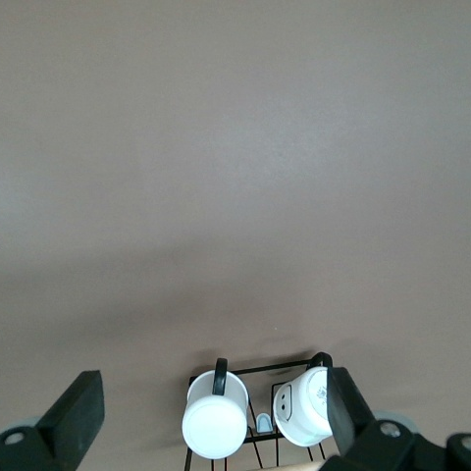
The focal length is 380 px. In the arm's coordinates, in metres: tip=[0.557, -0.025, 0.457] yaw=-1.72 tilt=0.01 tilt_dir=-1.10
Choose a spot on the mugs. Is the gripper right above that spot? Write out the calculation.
Mugs: pixel (215, 423)
Spot straight below the gripper: (228, 243)
Error right in the picture ~ -0.019 m
Error up in the picture ~ -0.219 m
Picture right, in the arm's axes = (cos(yaw), sin(yaw)) = (cos(-1.72), sin(-1.72)) = (-0.149, -0.989)
Picture up, in the arm's axes = (-sin(yaw), cos(yaw)) = (0.989, -0.149)
Move = error right * picture right + error up * picture up = -0.019 * (-0.149, -0.989) + (-0.219) * (0.989, -0.149) = (-0.214, 0.051) m
Target = tip + move = (0.557, -0.025) + (-0.214, 0.051) = (0.343, 0.026) m
Distance to move = sqrt((-0.214)**2 + 0.051**2) = 0.220 m
Lined up (within 0.02 m)? 0.220 >= 0.02, so no
